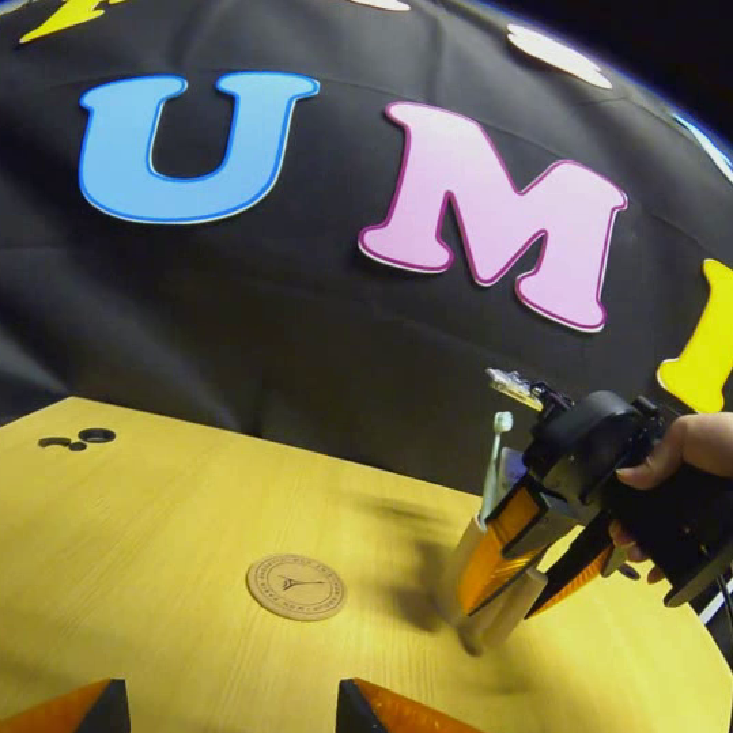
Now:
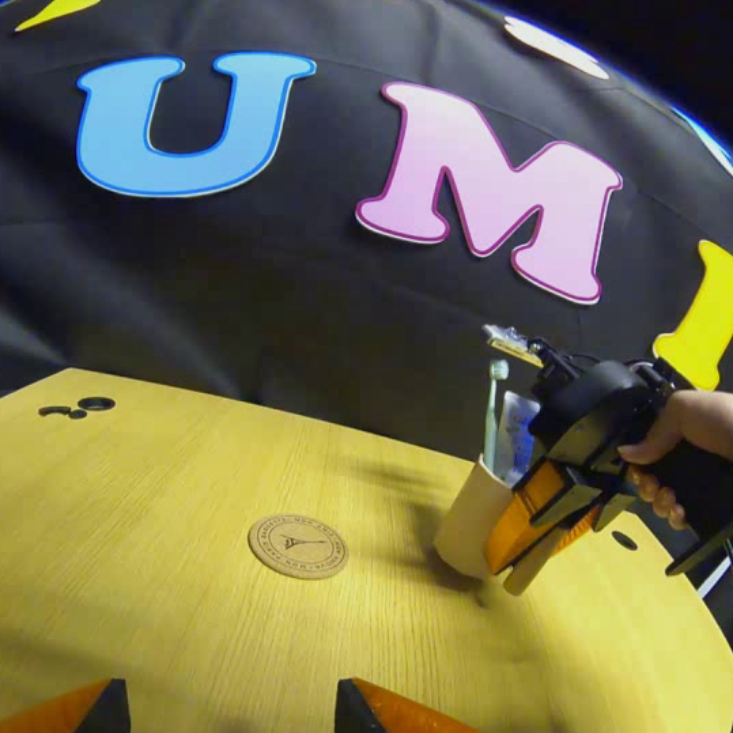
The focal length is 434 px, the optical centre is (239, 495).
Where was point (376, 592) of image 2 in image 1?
[373, 633]
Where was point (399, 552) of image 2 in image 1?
[401, 588]
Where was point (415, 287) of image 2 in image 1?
[418, 319]
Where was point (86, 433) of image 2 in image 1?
[87, 465]
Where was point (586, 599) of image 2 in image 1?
[586, 632]
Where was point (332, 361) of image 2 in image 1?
[334, 392]
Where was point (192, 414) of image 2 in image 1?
[194, 445]
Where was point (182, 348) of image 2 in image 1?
[185, 378]
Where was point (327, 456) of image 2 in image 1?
[329, 491]
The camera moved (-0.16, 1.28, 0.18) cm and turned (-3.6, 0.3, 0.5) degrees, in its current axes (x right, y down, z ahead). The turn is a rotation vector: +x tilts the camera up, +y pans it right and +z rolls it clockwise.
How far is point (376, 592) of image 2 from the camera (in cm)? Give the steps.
Same point in image 1: (373, 633)
Lens distortion: too large to triangulate
Depth ≈ 33.7 cm
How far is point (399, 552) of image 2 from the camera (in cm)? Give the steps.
Same point in image 1: (401, 588)
Lens distortion: too large to triangulate
Depth ≈ 39.4 cm
